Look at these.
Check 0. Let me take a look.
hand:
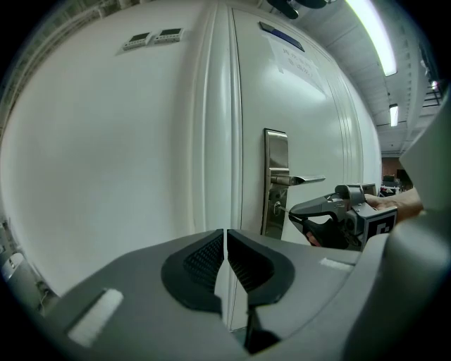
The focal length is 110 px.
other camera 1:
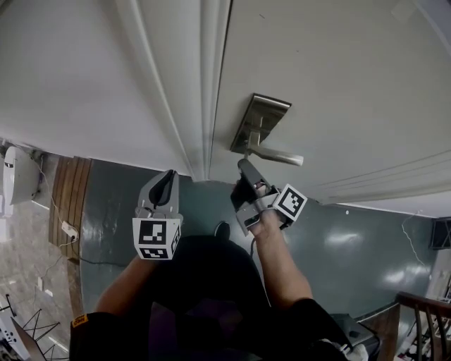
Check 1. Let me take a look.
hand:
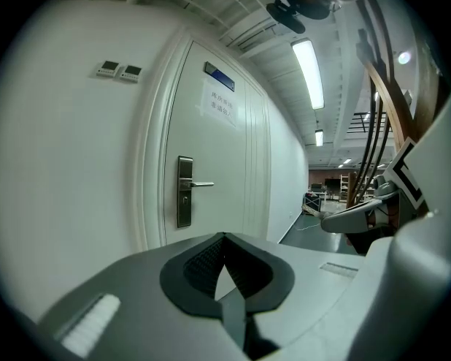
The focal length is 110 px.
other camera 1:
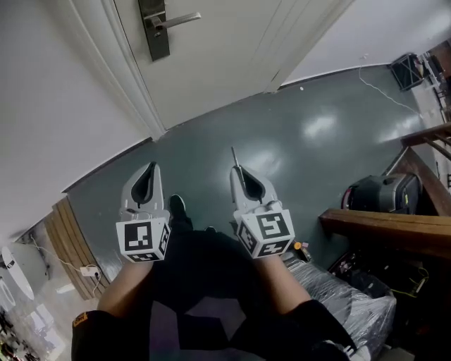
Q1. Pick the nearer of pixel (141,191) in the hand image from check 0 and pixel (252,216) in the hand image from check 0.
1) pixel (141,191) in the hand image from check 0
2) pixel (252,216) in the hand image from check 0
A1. 1

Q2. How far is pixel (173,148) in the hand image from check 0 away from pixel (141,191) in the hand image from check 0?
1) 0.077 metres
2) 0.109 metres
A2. 2

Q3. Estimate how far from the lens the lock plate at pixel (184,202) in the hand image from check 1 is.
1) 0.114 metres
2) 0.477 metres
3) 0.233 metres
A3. 2

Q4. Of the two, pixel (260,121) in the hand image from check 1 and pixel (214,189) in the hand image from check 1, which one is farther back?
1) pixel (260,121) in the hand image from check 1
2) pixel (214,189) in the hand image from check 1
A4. 1

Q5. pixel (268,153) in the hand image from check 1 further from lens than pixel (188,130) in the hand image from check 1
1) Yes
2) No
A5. 1

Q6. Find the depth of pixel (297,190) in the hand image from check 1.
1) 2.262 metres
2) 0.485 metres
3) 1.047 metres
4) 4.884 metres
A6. 1

